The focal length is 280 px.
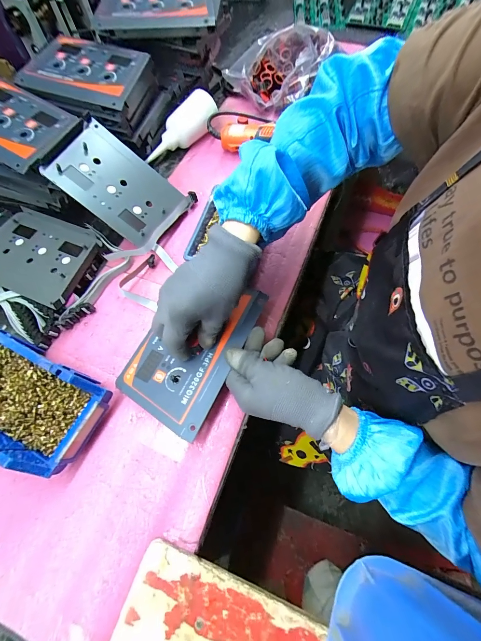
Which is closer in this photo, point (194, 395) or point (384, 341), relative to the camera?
point (384, 341)

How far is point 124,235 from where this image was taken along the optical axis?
419 mm

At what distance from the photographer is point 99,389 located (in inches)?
12.08

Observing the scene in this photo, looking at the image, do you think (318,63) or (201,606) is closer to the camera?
(201,606)

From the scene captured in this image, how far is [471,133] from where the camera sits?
22.5 centimetres

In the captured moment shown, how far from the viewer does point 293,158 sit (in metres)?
0.275

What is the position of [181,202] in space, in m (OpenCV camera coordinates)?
(-0.098, -0.196, 0.463)

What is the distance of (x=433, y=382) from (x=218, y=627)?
28.8cm

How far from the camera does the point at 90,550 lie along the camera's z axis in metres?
0.276

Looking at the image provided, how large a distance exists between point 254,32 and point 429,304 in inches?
37.06

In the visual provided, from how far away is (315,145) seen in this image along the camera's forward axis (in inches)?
11.25

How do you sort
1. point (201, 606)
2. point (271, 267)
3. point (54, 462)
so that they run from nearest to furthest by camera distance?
point (201, 606) → point (54, 462) → point (271, 267)

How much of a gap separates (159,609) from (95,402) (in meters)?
0.204

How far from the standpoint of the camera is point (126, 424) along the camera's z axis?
0.332 m

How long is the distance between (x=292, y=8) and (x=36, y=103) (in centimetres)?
77.7

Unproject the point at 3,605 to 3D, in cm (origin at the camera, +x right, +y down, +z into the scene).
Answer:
(-23.0, 27.7, 26.6)

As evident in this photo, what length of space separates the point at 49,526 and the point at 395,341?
0.397m

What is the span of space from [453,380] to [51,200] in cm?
56.5

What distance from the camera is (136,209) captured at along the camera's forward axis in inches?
17.16

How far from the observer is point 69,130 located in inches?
15.91

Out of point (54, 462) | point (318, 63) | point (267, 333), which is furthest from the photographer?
point (318, 63)

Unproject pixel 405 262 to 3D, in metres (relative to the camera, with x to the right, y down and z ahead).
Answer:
(0.149, -0.052, 0.252)
